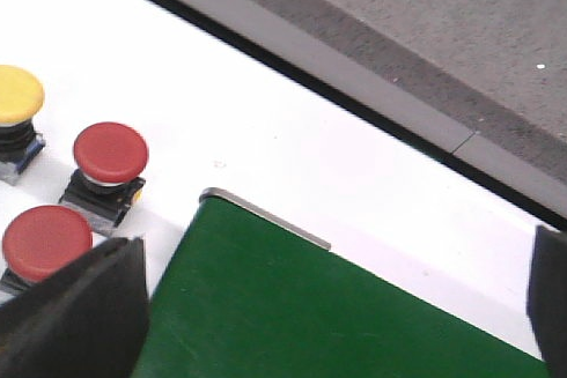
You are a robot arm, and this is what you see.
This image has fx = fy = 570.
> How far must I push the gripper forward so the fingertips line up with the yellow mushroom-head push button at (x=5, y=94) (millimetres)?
198 millimetres.
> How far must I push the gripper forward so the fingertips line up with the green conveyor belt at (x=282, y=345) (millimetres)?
147 millimetres.
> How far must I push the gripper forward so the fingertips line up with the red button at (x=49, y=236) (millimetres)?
143 millimetres.
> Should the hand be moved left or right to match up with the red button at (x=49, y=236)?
Left.
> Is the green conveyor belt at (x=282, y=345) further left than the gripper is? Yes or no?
Yes.
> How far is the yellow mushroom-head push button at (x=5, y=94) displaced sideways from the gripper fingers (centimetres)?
Left 17.3 centimetres.
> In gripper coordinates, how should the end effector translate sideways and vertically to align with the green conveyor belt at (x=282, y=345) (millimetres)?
Left 27 millimetres, down 133 millimetres.
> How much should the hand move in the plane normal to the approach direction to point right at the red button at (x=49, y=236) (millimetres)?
Left 134 millimetres, down 64 millimetres.
